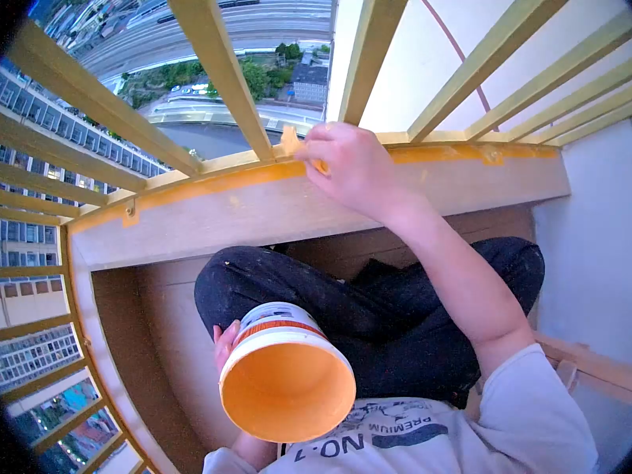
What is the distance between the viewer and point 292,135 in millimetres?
322

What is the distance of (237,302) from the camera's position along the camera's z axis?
285 millimetres

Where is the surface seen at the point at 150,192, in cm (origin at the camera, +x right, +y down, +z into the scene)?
(-30.2, -7.7, 36.3)

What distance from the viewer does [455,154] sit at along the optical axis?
0.37 m

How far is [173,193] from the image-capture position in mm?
369

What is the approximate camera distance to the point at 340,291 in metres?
0.39

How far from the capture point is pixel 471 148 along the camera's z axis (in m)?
0.37

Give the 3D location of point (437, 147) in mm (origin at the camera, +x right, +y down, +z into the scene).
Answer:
(211, -156, 368)

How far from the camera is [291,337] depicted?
0.18 meters

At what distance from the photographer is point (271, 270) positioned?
320 mm

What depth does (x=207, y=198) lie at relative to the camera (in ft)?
1.23
